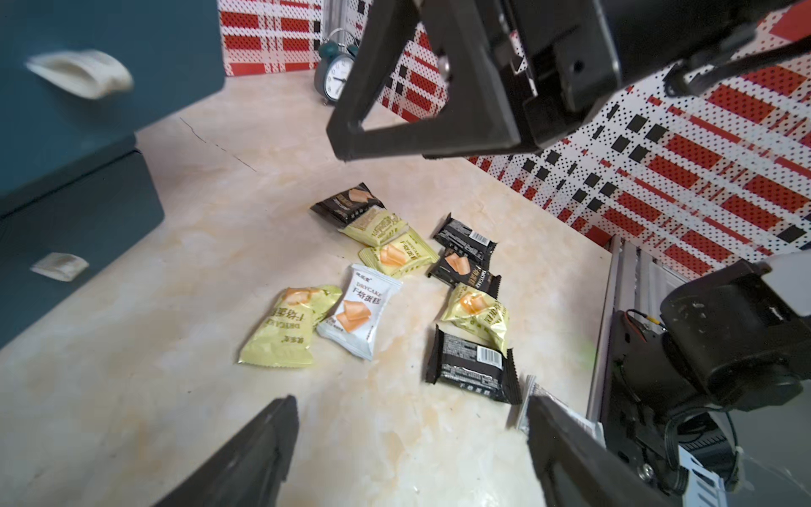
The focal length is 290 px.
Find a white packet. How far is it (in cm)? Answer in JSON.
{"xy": [350, 326], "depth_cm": 25.1}
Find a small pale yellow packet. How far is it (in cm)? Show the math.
Location: (474, 312)
Endpoints: (449, 298), (506, 330)
Apparent size = sqrt((506 - 449)^2 + (330 - 298)^2) = 65 px
Physical size: about 6.4 cm
Depth = focal length * physical size / apparent size = 290 * 6.4 / 65 = 28.6 cm
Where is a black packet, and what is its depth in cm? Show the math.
Location: (463, 363)
Endpoints: (431, 354), (516, 376)
Apparent size = sqrt((516 - 431)^2 + (376 - 354)^2) = 88 px
Physical size: about 8.5 cm
Depth = focal length * physical size / apparent size = 290 * 8.5 / 88 = 28.0 cm
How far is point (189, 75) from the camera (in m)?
0.16
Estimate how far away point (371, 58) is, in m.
0.10
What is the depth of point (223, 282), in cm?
26.3
